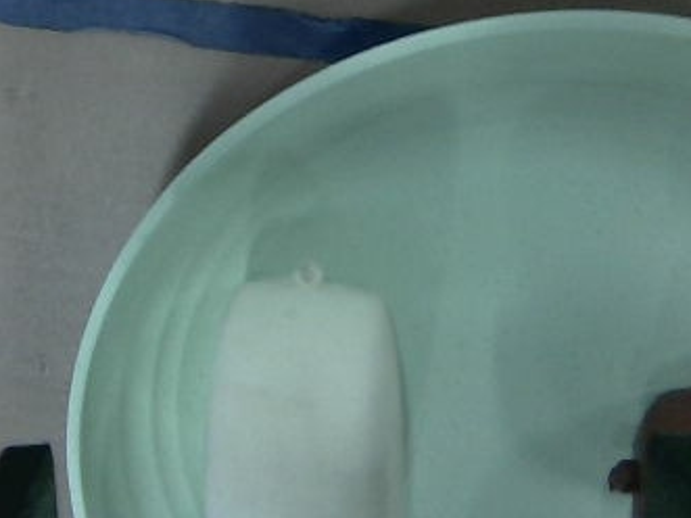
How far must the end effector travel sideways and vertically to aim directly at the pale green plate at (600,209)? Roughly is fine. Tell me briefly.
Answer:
Shift 55 mm to the right and 35 mm up.
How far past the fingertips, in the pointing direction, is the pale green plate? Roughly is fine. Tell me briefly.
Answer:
About 42 mm, forward only.
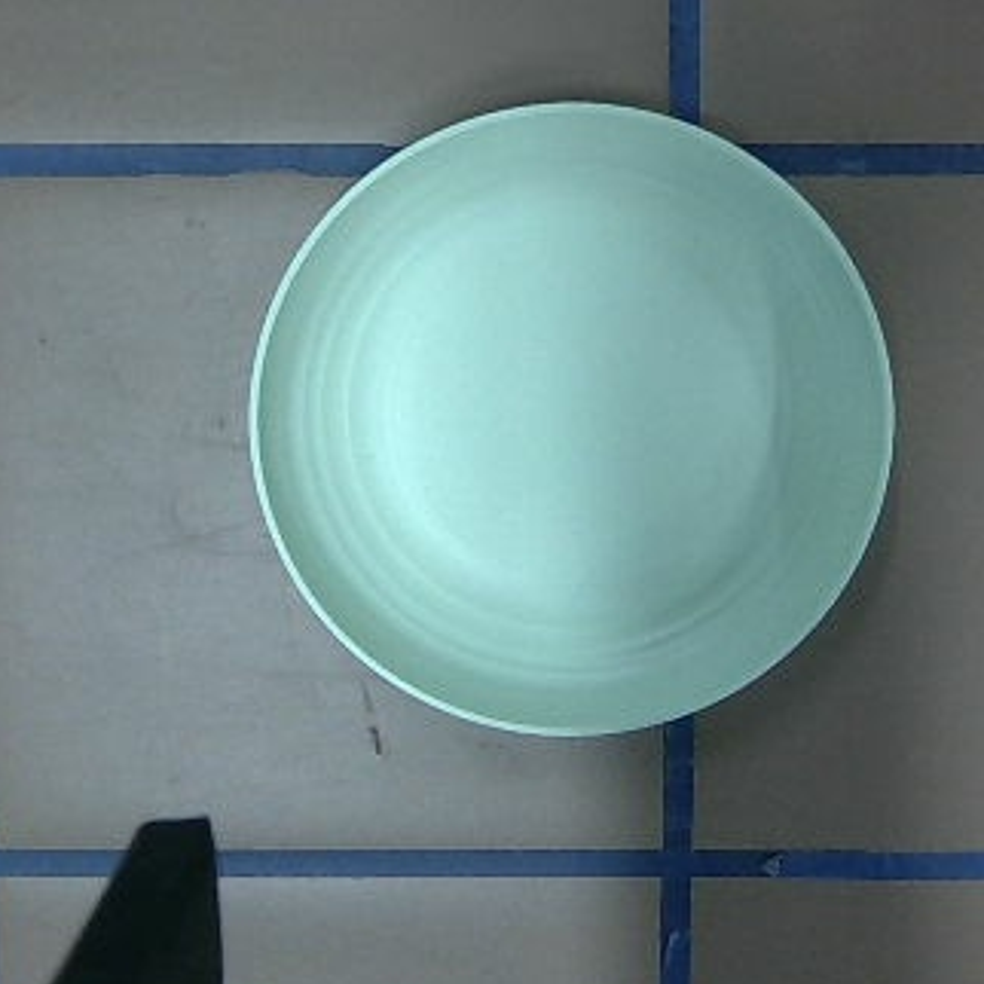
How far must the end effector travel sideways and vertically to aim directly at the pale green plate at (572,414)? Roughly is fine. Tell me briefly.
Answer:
Shift 1 mm to the left and 1 mm up.
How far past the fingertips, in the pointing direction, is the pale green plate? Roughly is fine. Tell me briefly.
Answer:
About 302 mm, forward only.
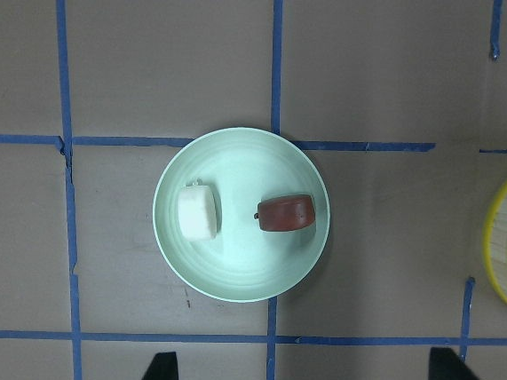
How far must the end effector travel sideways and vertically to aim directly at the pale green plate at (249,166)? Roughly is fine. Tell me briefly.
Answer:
Shift 37 mm to the left and 77 mm up.
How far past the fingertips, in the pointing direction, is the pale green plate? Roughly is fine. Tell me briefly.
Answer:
About 325 mm, forward only.
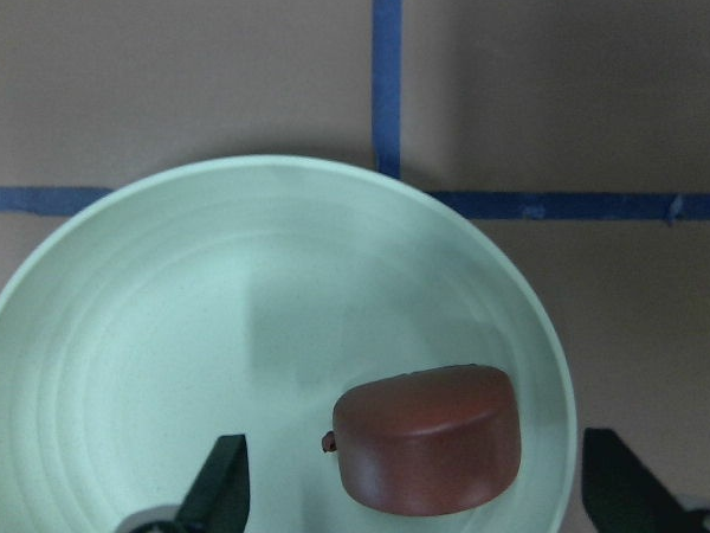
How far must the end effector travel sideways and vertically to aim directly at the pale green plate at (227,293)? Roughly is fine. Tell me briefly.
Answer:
Shift 61 mm to the left and 39 mm up.
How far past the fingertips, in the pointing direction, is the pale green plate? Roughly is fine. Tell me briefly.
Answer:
About 33 mm, forward only.
